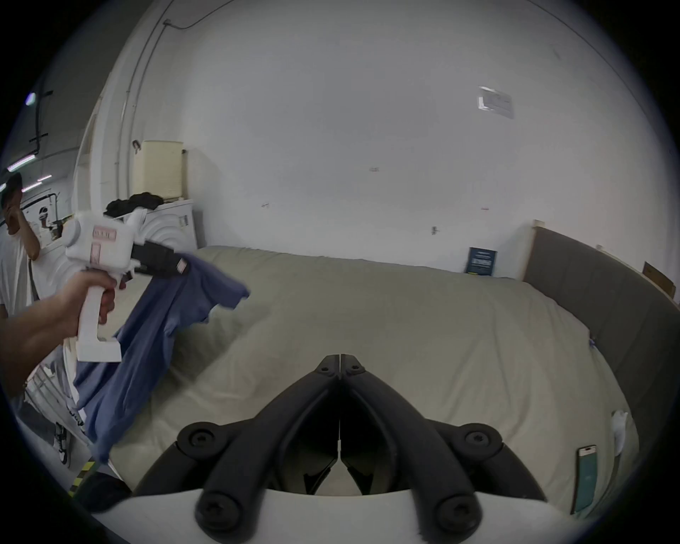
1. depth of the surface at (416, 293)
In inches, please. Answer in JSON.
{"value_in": 27.9}
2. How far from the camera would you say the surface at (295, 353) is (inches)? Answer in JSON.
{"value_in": 16.5}
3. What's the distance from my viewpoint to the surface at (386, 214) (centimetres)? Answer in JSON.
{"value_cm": 101.5}
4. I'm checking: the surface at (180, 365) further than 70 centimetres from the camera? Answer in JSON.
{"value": false}
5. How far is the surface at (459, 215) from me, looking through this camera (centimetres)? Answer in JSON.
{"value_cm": 91.4}
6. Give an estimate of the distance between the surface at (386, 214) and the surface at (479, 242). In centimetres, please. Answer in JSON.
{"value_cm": 54.5}
